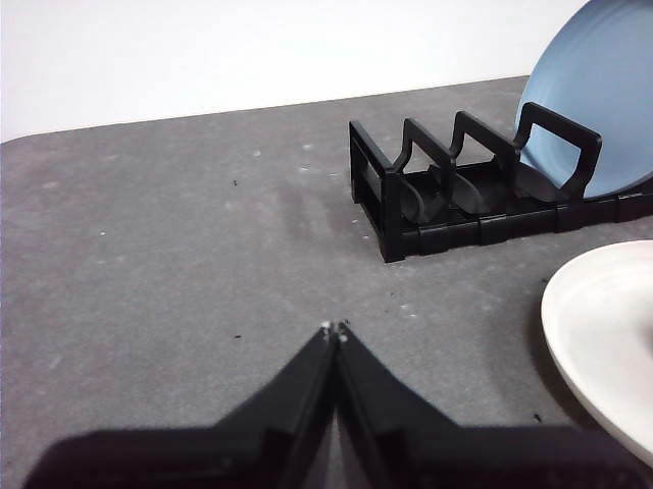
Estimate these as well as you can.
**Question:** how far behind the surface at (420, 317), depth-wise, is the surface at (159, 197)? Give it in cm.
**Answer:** 17.5 centimetres

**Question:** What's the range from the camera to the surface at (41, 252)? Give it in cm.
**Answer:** 40.4 centimetres

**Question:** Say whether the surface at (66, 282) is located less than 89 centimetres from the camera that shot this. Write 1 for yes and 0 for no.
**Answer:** 1

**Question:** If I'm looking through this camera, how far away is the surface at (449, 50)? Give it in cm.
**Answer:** 76.4 centimetres

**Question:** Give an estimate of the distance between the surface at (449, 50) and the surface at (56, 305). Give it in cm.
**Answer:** 68.2 centimetres

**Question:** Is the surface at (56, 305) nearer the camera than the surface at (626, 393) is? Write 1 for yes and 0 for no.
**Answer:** 0

